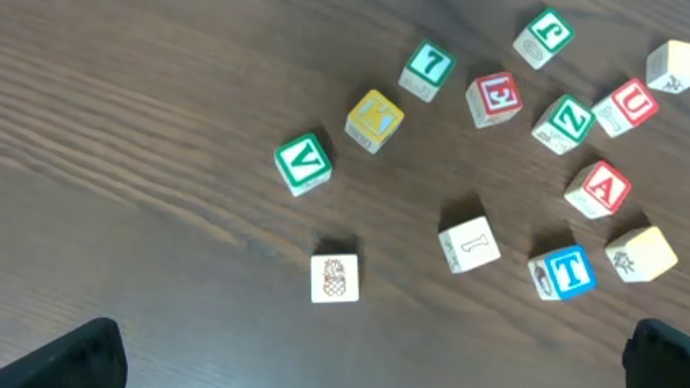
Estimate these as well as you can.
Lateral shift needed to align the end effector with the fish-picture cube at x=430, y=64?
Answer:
0.044 meters to the right.
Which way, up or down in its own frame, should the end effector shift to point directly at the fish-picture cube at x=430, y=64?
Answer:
Down.
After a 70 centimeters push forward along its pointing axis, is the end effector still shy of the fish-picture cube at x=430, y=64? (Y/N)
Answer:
N.
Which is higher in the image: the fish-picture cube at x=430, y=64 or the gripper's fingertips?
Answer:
The fish-picture cube at x=430, y=64.
